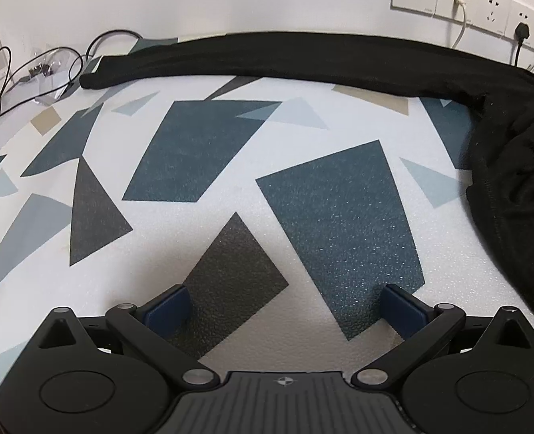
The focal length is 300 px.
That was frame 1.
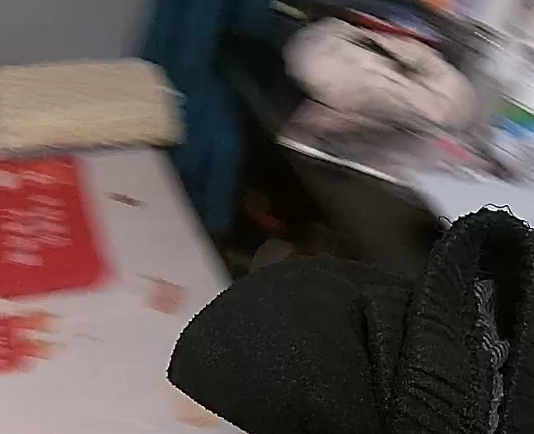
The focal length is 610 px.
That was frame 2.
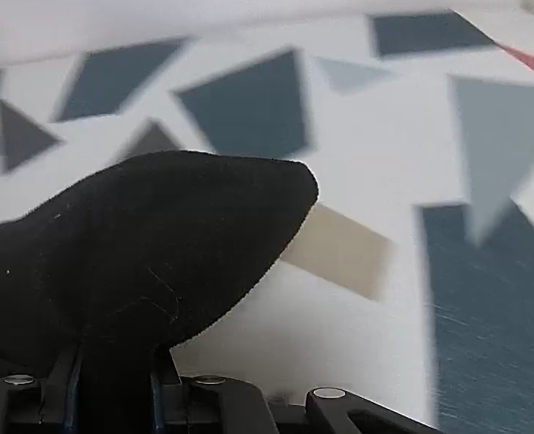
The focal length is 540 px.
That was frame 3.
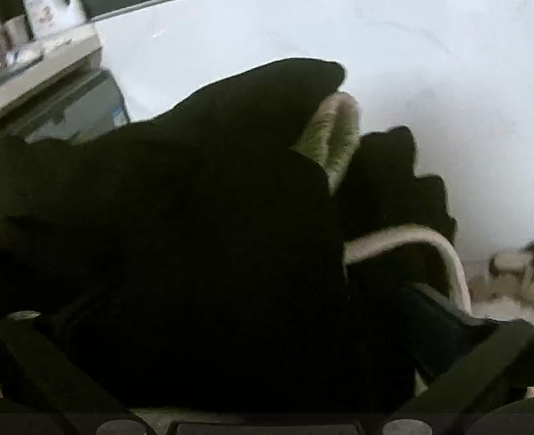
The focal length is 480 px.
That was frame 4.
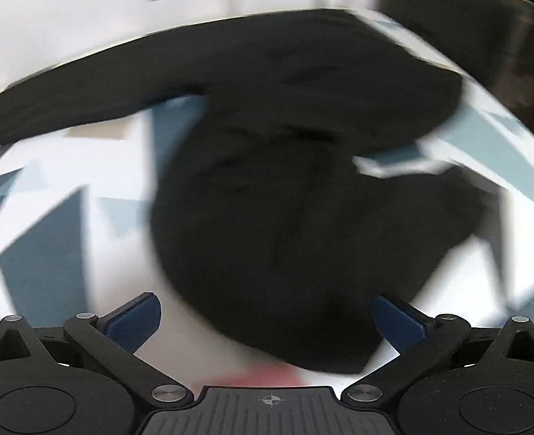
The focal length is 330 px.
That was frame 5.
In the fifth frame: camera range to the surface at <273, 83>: 33.0 cm
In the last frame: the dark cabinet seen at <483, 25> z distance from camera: 34.5 cm
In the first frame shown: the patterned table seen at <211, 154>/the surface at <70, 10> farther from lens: the surface at <70, 10>
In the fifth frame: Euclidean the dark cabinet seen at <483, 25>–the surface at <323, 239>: 42.0 cm
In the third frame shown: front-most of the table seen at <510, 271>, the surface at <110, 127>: the table seen at <510, 271>
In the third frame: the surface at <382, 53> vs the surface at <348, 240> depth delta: 12.0 cm
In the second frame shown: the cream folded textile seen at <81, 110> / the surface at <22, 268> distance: 36.4 cm
